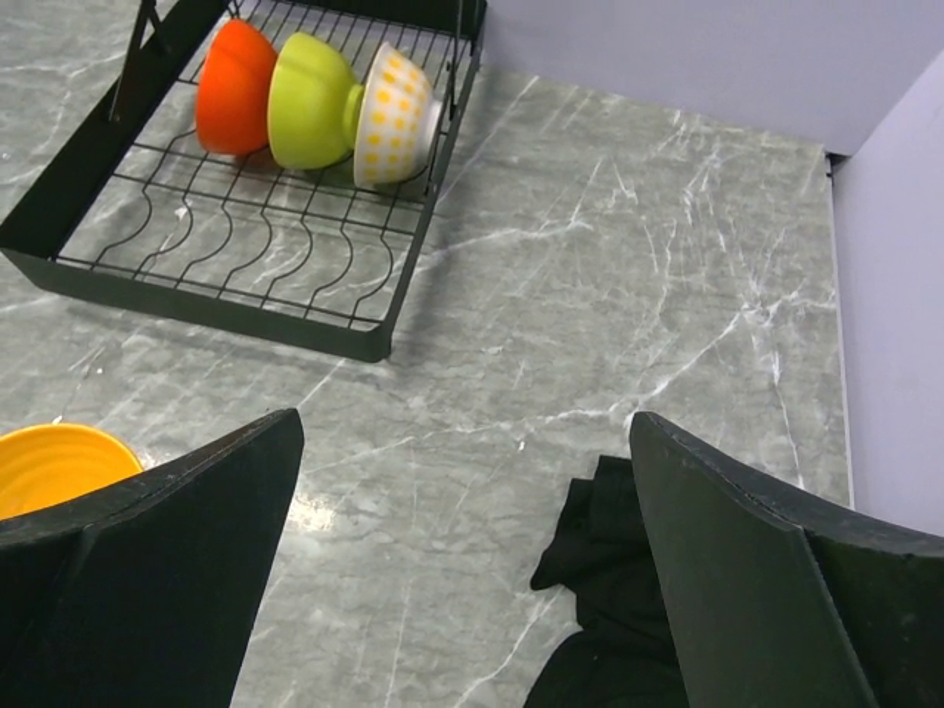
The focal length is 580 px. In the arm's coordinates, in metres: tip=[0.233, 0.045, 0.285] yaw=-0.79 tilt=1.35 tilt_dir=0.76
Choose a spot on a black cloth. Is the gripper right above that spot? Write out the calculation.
Black cloth: at (614, 664)
Where the gripper would land: (450, 563)
Offset right in the image ≈ 0.106 m
Offset up in the image ≈ -0.062 m
Image right, in the arm's axes = (cos(yaw), sin(yaw)) = (cos(-0.79), sin(-0.79)) = (0.704, -0.710)
Image up, in the arm's axes = (-sin(yaw), cos(yaw)) = (0.710, 0.704)
Move = offset right × image right + offset up × image up = 0.106 × (0.704, -0.710) + (-0.062) × (0.710, 0.704) = (0.031, -0.119) m
New position = tip + move = (0.233, 0.045) + (0.031, -0.119) = (0.264, -0.074) m
Distance to move = √(0.031² + (-0.119)²) = 0.123 m
Lined up (within 0.02 m)? 0.123 ≥ 0.02, so no
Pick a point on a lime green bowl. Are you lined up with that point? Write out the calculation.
Lime green bowl: at (316, 95)
Where the gripper would land: (450, 563)
Offset right in the image ≈ -0.118 m
Offset up in the image ≈ 0.337 m
Image right, in the arm's axes = (cos(yaw), sin(yaw)) = (cos(-0.79), sin(-0.79)) = (0.704, -0.710)
Image up, in the arm's axes = (-sin(yaw), cos(yaw)) = (0.710, 0.704)
Move = offset right × image right + offset up × image up = -0.118 × (0.704, -0.710) + 0.337 × (0.710, 0.704) = (0.156, 0.321) m
New position = tip + move = (0.233, 0.045) + (0.156, 0.321) = (0.389, 0.366) m
Distance to move = √(0.156² + 0.321²) = 0.357 m
Lined up (within 0.02 m)? 0.357 ≥ 0.02, so no
